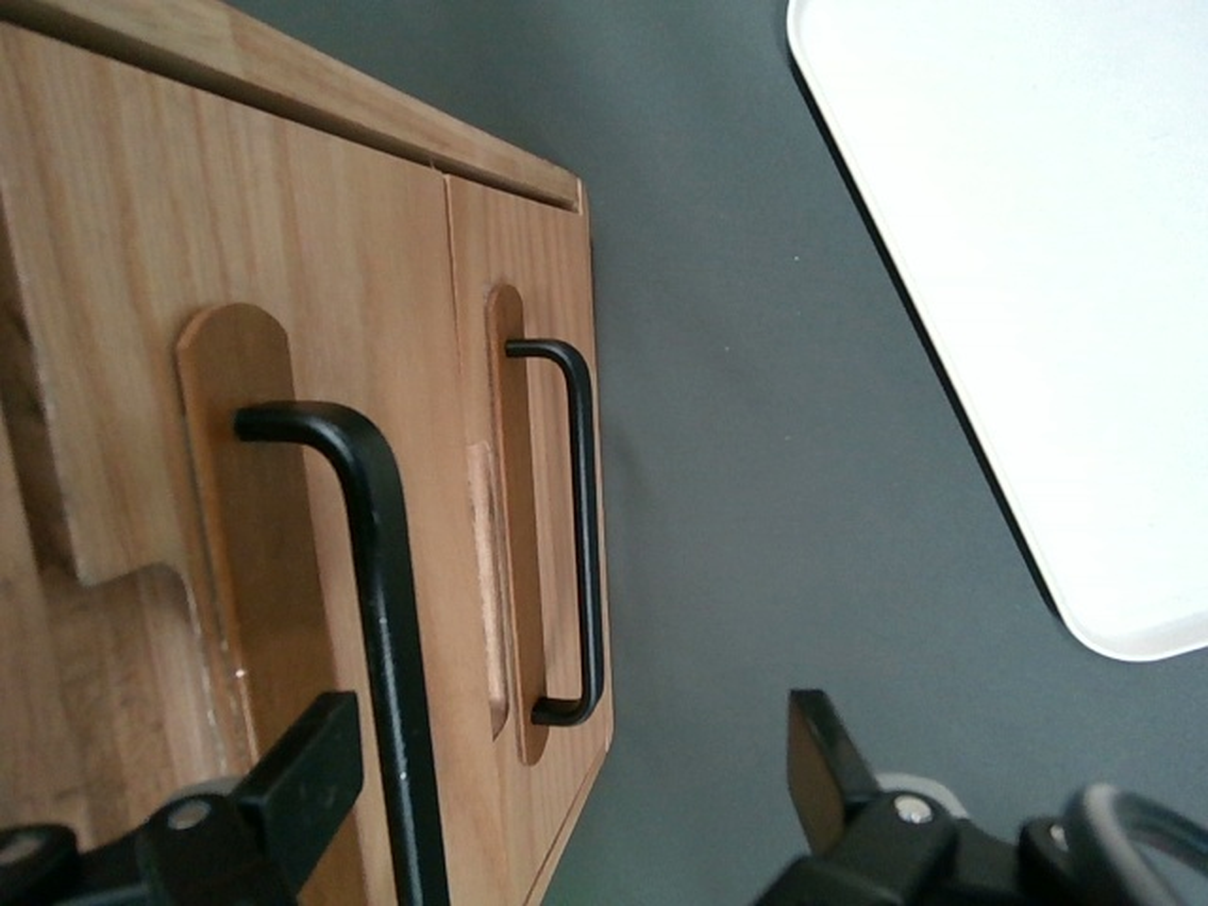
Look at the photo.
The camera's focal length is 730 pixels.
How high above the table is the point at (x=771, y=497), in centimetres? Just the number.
0.0
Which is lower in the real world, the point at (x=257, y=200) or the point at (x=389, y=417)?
point at (x=389, y=417)
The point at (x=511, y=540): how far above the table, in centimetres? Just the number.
14.0
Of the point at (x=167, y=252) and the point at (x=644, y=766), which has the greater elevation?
point at (x=167, y=252)
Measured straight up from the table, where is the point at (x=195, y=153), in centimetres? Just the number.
27.6
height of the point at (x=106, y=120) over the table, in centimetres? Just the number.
29.5
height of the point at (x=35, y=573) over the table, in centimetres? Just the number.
32.4
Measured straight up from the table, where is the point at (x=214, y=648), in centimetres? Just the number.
29.4
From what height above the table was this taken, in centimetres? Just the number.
40.1
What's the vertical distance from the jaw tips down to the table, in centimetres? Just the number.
27.0
